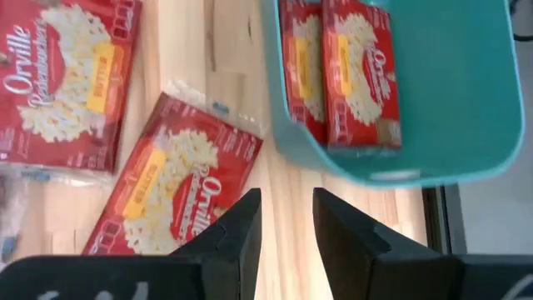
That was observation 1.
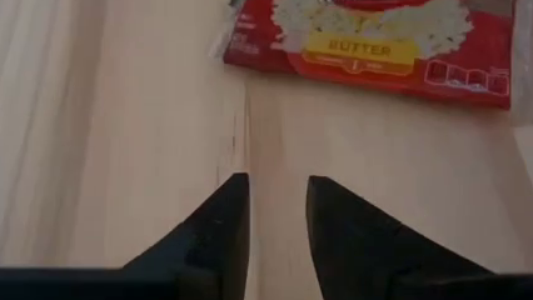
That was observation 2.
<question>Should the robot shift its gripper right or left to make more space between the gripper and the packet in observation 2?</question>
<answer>Left</answer>
